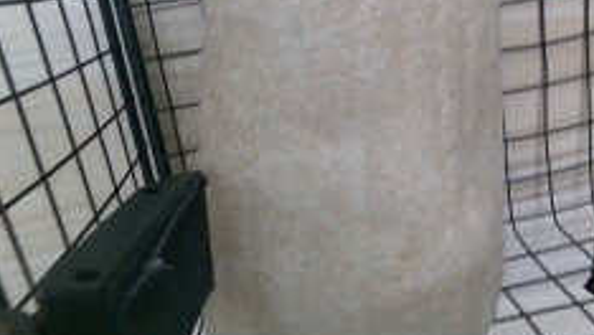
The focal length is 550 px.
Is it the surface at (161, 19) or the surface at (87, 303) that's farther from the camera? the surface at (161, 19)
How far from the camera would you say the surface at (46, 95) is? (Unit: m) about 0.148 m
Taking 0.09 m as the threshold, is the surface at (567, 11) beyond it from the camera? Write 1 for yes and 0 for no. 1
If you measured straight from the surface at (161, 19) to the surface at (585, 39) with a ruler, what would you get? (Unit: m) about 0.115 m
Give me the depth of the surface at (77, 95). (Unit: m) about 0.148 m
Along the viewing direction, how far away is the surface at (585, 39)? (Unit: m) about 0.148 m
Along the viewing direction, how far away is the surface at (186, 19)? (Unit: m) about 0.143 m
